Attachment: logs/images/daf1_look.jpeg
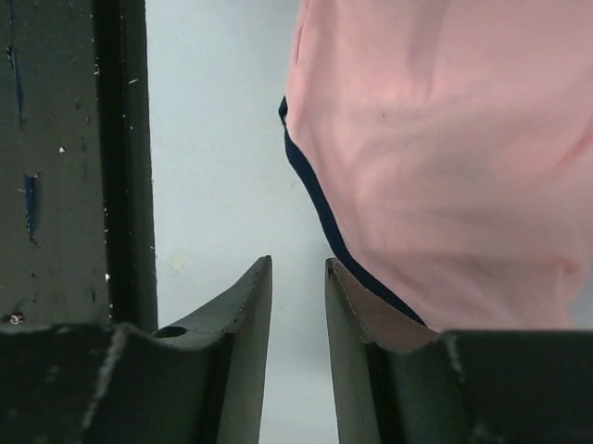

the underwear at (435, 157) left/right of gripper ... right
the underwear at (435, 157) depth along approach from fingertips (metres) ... 0.06
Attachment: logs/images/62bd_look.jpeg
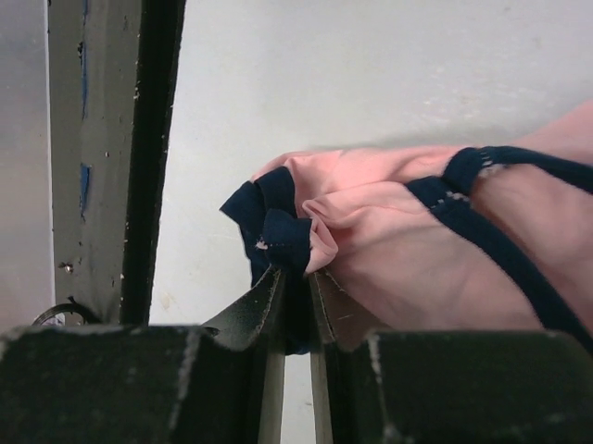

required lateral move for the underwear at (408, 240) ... right
